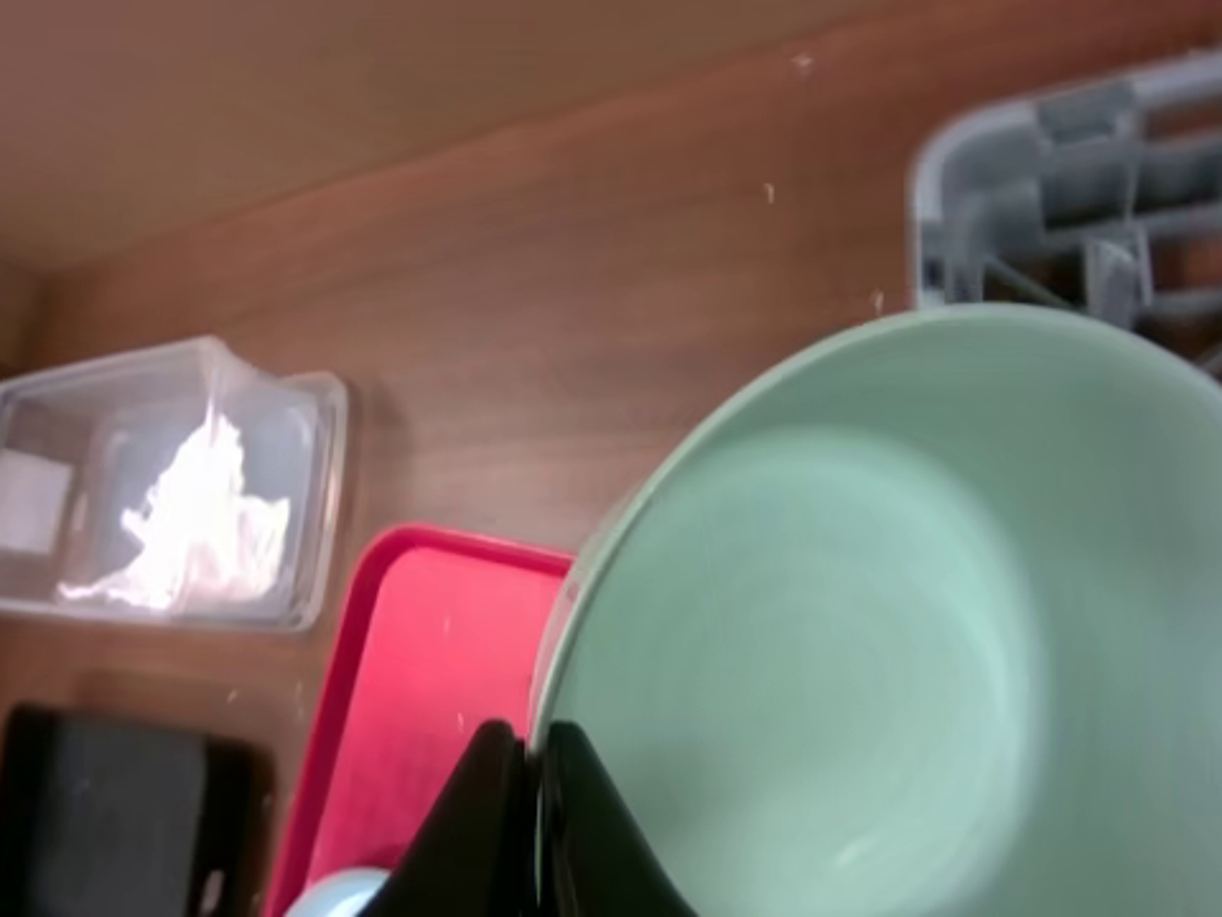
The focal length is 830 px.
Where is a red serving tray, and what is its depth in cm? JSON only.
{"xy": [449, 599], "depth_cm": 50.4}
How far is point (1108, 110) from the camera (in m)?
0.291
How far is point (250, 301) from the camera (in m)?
0.699
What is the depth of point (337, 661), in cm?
52.7
